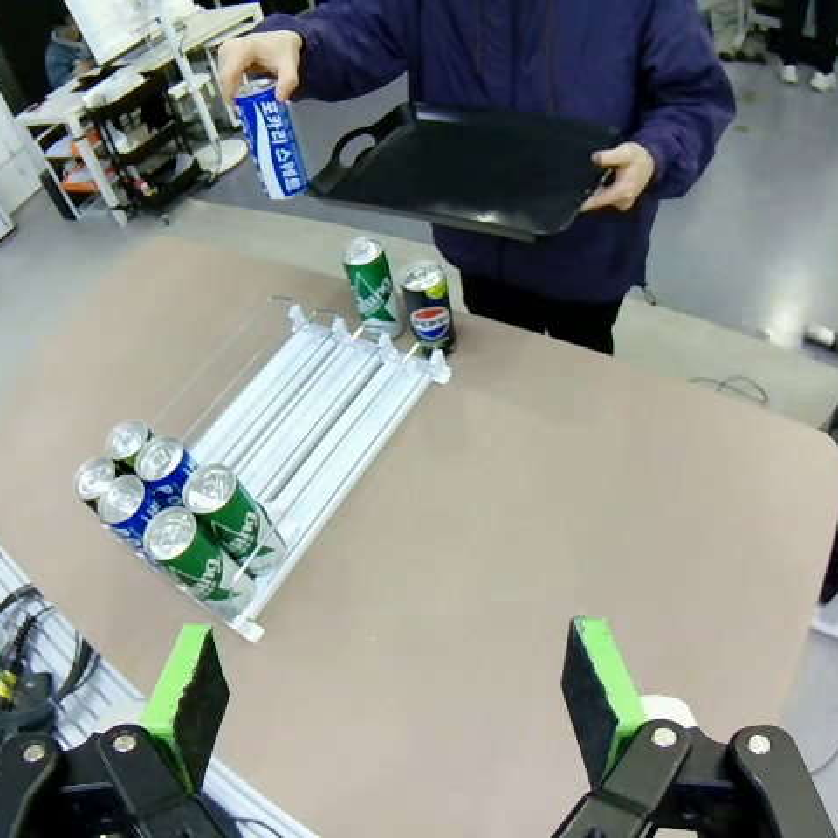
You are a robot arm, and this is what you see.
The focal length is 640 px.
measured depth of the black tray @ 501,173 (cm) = 66.3
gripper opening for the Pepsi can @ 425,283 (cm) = 5.1
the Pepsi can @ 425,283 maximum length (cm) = 10.4
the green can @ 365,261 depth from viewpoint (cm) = 70.7
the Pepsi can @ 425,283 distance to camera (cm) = 69.0
